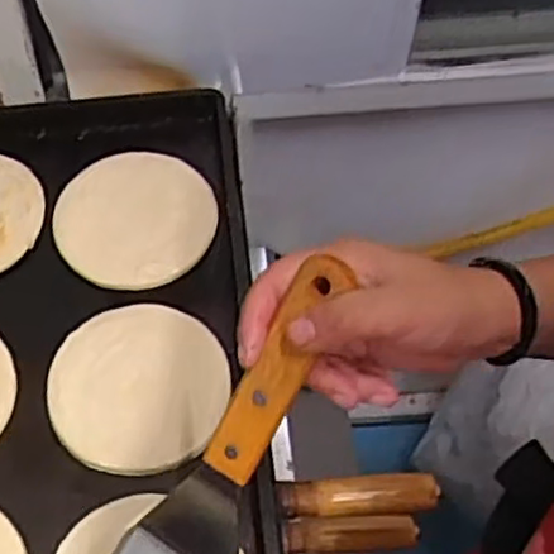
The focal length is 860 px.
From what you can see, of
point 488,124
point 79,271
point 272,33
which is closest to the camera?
point 79,271

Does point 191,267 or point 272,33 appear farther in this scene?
point 272,33

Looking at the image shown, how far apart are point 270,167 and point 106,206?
0.303 m

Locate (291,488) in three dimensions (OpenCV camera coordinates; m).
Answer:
(0.008, 0.146, 0.595)

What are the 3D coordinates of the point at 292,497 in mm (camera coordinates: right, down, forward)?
(9, 152, 593)

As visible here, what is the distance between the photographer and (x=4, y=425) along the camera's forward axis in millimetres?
572

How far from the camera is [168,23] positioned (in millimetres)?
724

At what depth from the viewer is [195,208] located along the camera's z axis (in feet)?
2.196

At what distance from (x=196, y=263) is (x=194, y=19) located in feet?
0.735

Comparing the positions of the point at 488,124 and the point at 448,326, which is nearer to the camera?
the point at 448,326

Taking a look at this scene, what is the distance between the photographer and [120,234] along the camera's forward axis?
2.156 feet

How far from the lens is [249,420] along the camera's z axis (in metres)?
0.396

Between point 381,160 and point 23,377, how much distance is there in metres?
0.517

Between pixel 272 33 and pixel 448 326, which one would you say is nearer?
pixel 448 326

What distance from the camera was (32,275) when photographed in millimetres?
638

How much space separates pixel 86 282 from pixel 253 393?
283mm

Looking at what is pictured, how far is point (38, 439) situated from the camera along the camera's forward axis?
56.9 centimetres

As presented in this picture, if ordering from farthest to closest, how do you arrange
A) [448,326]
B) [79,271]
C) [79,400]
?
1. [79,271]
2. [79,400]
3. [448,326]

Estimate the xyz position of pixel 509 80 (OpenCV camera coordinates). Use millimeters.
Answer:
(211, -182, 824)

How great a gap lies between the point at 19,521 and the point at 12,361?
4.49 inches

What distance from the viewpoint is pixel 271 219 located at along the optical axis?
3.306 ft

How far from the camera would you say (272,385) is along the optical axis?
0.392m

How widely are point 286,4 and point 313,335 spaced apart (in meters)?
0.444
